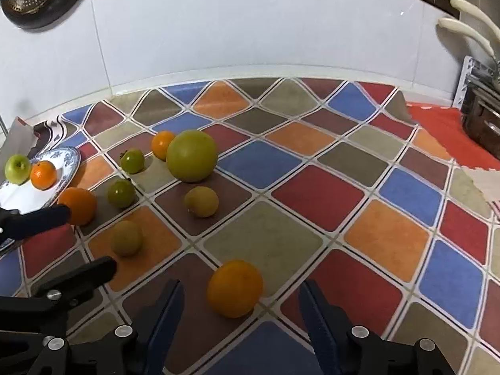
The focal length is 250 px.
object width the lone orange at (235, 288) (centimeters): 3.1
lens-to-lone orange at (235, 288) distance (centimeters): 13.4
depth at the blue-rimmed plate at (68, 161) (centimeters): 28.1
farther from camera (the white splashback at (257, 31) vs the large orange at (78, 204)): white splashback
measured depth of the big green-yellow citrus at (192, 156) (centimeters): 21.1
